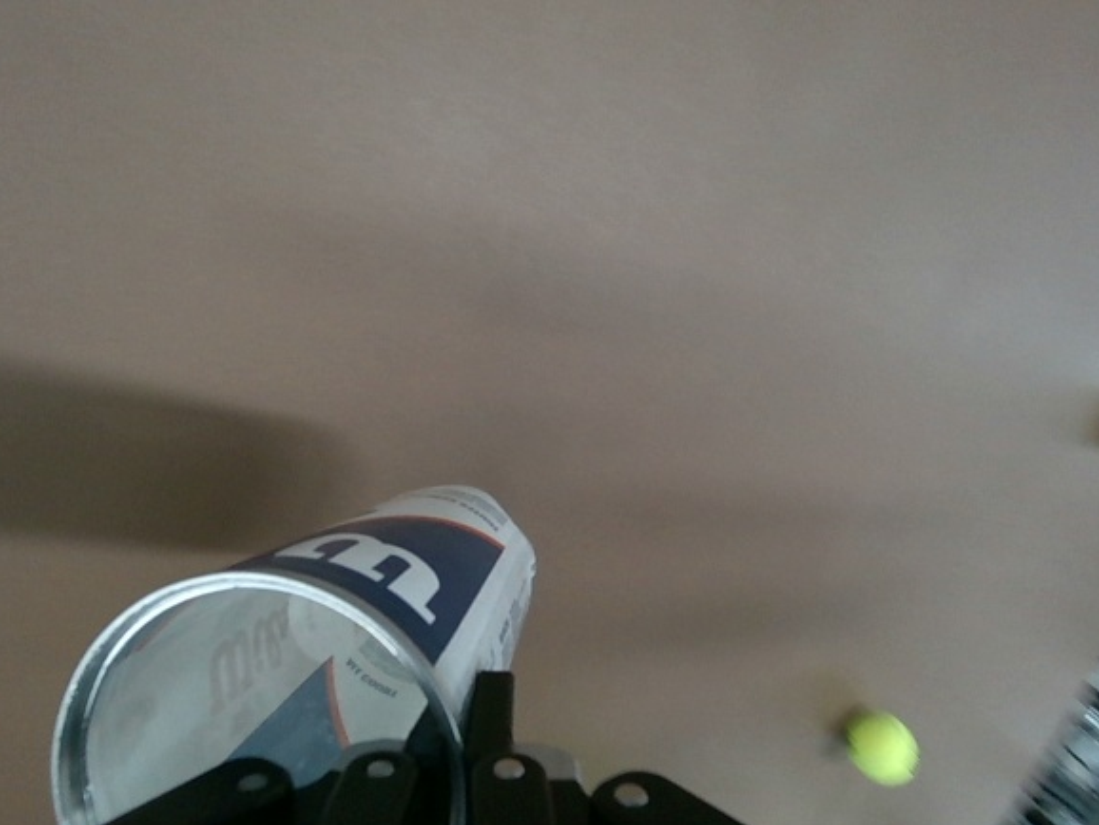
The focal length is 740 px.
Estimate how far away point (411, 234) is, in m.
0.366
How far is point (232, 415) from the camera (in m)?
0.360
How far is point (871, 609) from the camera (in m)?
0.718
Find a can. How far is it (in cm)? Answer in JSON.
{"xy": [307, 654], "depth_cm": 21.5}
